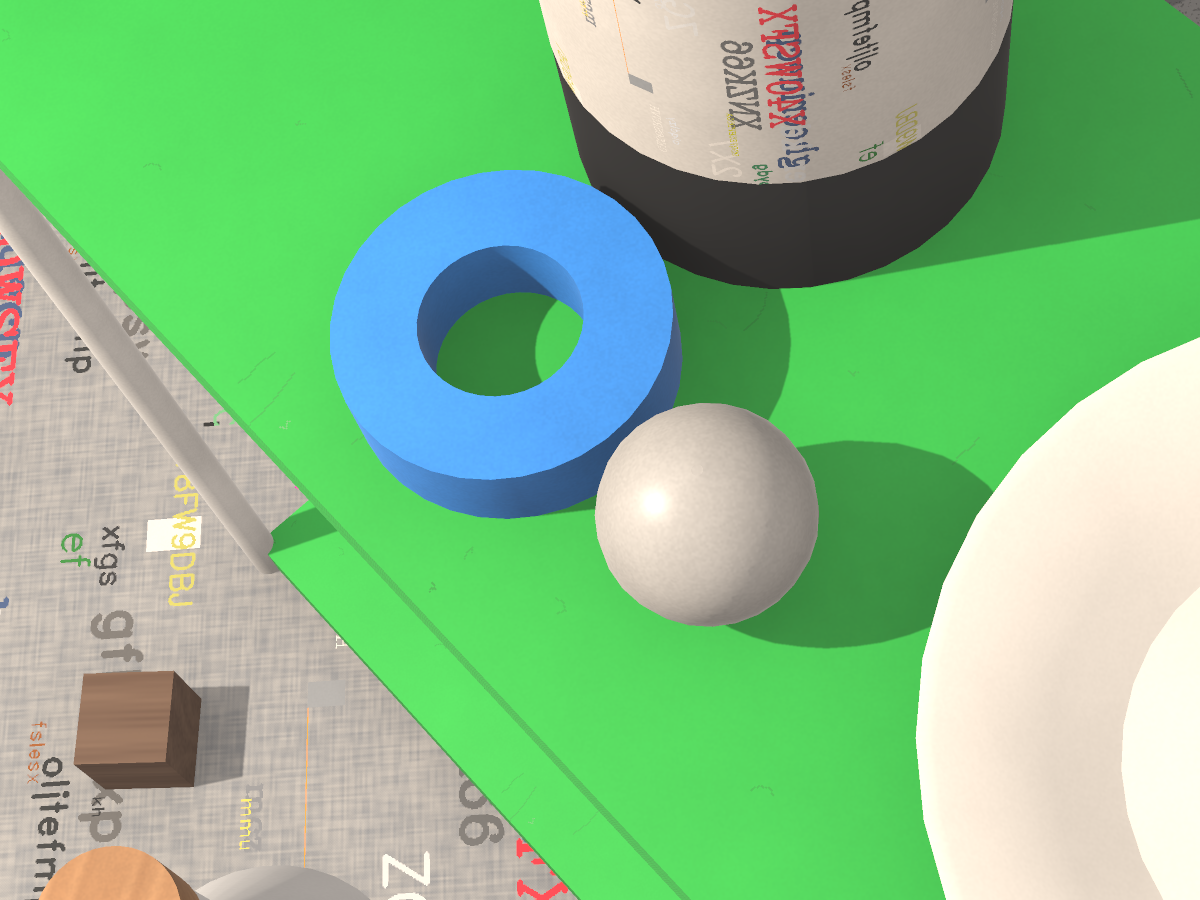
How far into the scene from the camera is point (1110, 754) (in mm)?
373

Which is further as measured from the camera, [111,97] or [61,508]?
[61,508]

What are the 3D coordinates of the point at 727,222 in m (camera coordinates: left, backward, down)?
(-0.024, -0.403, -0.043)

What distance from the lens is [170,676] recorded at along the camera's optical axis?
729mm

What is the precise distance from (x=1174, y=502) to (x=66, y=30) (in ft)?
0.842

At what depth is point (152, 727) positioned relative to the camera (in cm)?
72.2

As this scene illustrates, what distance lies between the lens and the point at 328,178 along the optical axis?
1.470ft

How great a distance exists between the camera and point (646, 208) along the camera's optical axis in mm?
414

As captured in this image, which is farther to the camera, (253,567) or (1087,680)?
(253,567)

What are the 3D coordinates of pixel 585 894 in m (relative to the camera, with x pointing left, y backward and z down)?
(0.005, -0.697, 0.143)

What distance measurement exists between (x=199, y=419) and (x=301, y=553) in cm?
7.9

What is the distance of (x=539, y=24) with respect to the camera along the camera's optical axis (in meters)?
0.457

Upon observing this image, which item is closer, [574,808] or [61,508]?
[574,808]

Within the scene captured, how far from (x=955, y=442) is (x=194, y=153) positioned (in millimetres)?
171

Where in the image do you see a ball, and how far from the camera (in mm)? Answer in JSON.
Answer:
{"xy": [707, 514], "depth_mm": 365}

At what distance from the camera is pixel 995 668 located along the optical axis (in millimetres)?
371

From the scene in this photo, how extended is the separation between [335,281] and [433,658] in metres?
0.317

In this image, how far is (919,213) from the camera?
16.22 inches
